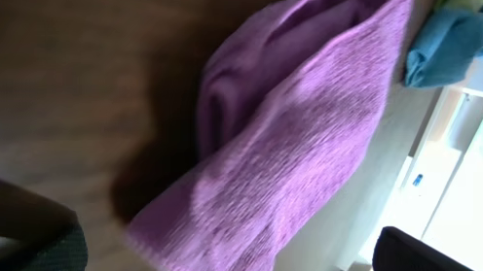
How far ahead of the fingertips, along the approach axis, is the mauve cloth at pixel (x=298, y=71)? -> 3.8 cm
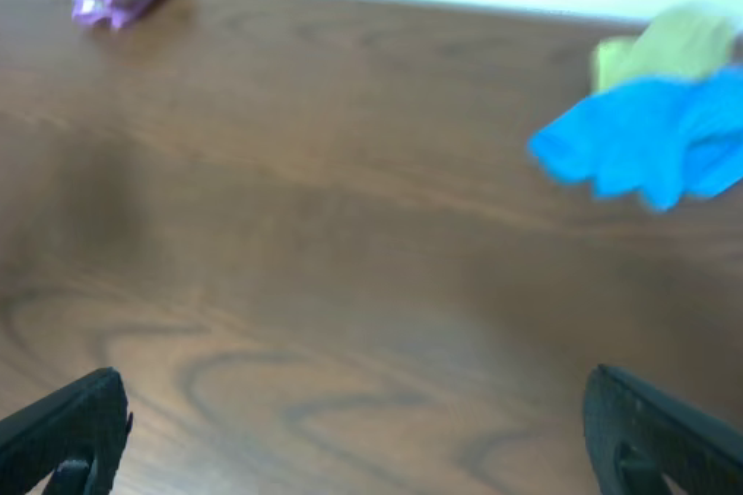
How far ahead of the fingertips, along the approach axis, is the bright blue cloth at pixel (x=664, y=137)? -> 34.8 cm
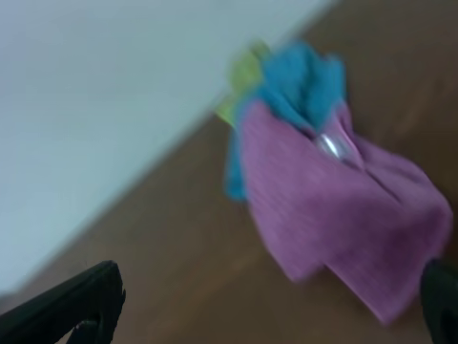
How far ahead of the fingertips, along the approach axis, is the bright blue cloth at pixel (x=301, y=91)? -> 29.4 cm
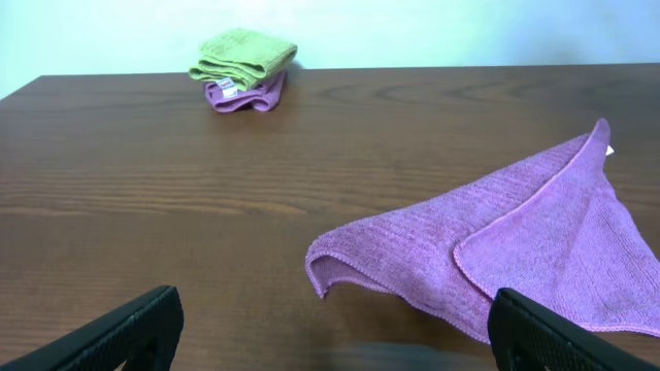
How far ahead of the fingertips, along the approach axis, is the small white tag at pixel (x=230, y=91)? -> 39.5 cm
